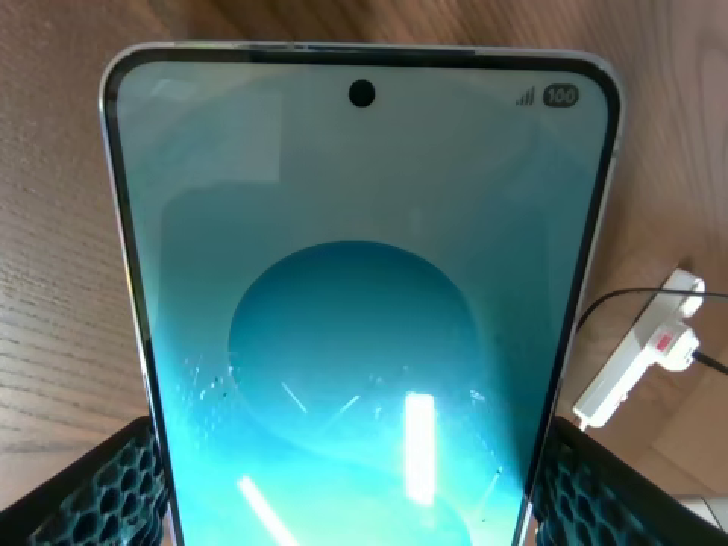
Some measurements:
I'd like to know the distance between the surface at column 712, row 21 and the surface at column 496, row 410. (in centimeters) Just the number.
44.2
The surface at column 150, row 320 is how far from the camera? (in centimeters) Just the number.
7.8
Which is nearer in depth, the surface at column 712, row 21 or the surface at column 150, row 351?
surface at column 150, row 351
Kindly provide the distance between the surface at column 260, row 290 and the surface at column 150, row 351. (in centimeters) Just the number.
2.3
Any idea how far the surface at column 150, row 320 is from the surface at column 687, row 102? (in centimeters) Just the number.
48.2
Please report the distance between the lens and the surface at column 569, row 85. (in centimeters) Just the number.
6.4
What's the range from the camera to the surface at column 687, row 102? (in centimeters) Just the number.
42.0
